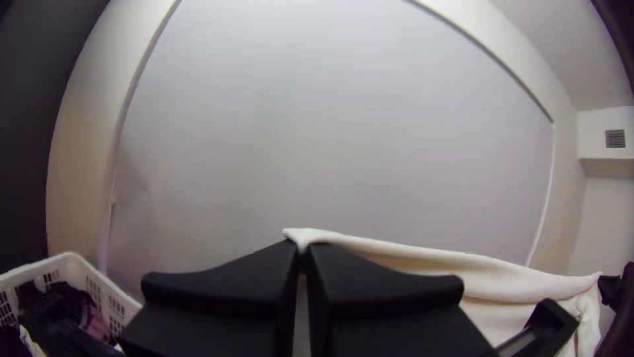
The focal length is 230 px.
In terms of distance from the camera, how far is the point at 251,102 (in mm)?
459

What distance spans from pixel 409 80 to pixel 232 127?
429 mm

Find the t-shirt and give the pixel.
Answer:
[423, 256]

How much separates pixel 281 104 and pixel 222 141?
146mm

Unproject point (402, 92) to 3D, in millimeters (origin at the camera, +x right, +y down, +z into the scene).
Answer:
(238, -212, 466)

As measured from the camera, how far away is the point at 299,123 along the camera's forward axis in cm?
46.2

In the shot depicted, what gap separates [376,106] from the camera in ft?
1.527

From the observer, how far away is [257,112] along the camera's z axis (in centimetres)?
45.9

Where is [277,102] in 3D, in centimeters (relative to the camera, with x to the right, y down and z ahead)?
(-4.9, -16.9, 46.1)

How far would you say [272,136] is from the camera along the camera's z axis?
46.1 cm

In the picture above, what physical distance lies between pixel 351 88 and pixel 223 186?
1.135ft

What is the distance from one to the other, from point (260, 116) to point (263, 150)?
0.073 metres

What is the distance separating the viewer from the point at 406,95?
46.7cm

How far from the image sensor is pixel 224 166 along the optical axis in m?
0.454

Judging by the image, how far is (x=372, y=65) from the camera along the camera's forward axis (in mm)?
465
